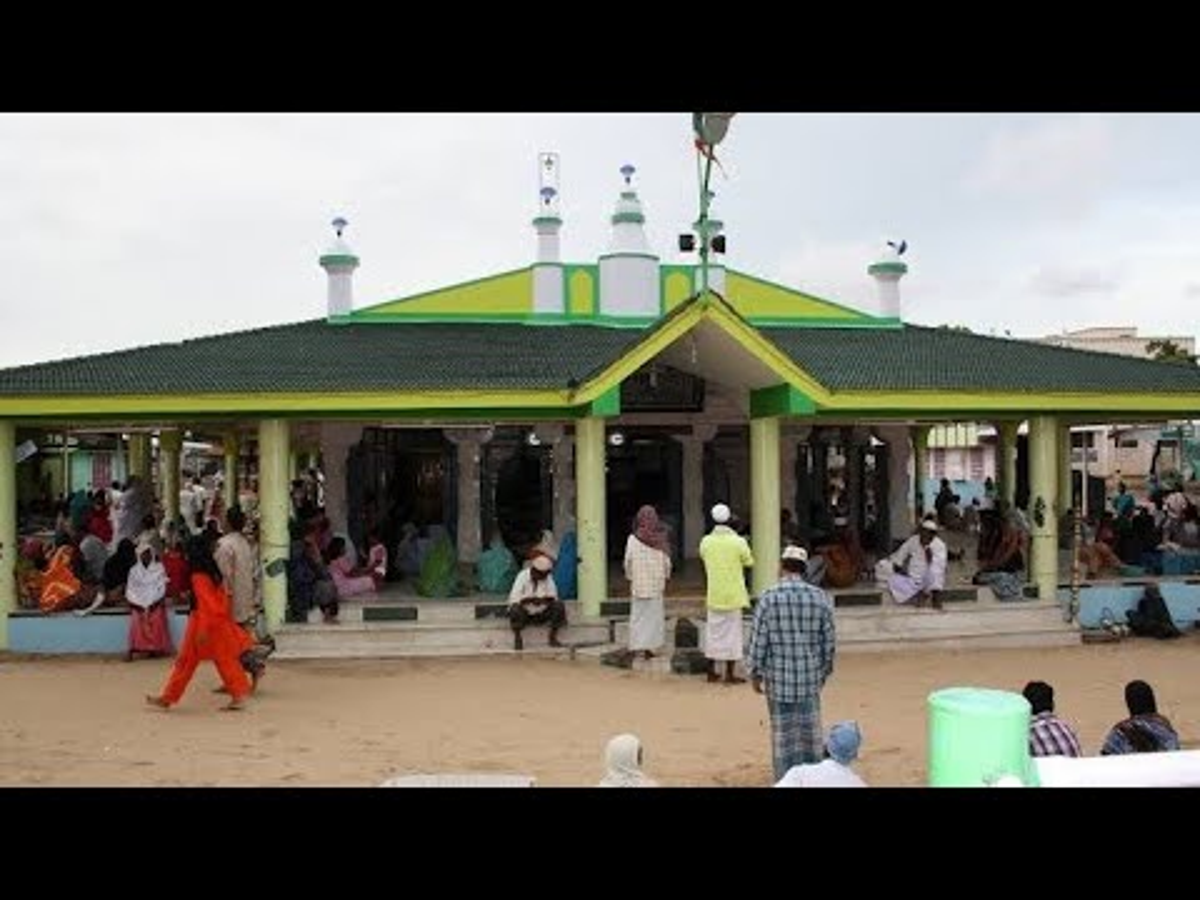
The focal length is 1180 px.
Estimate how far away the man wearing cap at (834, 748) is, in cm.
496.3
